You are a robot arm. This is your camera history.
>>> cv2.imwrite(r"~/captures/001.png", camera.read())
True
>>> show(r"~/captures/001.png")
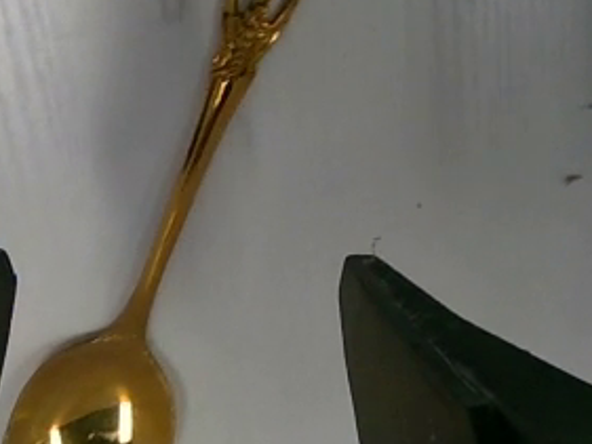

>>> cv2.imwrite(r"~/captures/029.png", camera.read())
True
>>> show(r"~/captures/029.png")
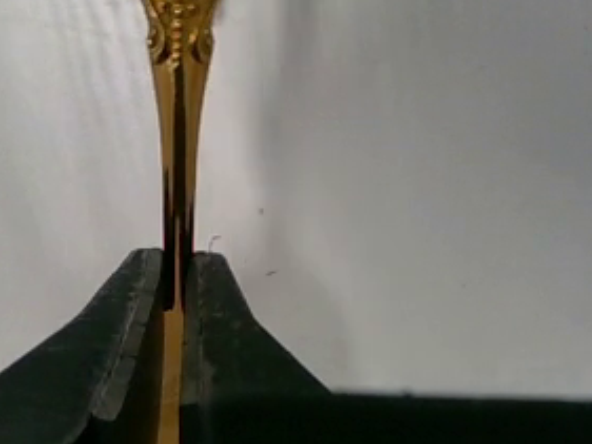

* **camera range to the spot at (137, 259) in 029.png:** 13.8 cm
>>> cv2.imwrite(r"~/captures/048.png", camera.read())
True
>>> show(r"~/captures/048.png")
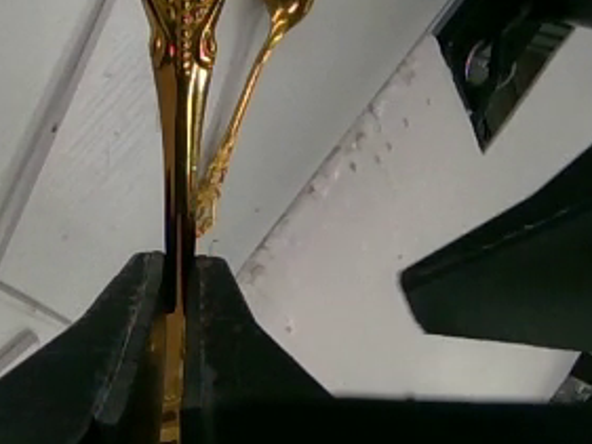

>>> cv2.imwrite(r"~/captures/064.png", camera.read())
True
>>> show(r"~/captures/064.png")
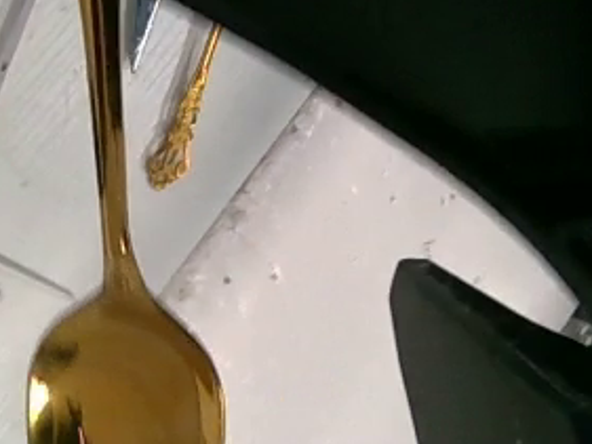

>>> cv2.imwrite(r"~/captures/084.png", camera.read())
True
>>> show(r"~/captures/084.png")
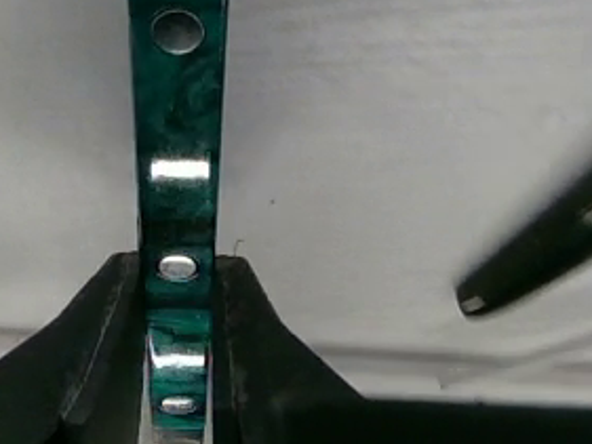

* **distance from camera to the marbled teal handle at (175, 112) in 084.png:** 10.9 cm
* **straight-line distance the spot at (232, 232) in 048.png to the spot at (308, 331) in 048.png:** 10.8 cm
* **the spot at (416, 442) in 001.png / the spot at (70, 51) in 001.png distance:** 11.3 cm
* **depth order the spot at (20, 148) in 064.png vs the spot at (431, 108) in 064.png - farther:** the spot at (20, 148) in 064.png
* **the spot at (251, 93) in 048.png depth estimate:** 37.9 cm
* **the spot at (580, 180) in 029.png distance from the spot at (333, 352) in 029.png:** 7.2 cm
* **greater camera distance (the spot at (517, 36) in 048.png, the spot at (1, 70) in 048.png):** the spot at (517, 36) in 048.png
